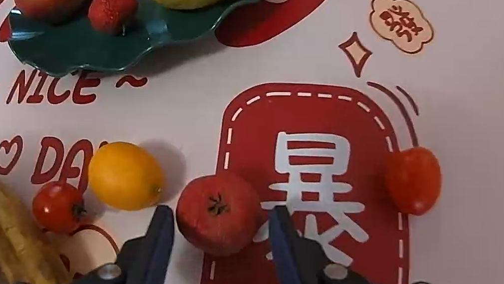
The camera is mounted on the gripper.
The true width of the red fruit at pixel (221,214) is 3 centimetres.
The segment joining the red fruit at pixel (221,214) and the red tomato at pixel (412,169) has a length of 8 centimetres.
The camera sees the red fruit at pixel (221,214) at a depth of 11 centimetres.
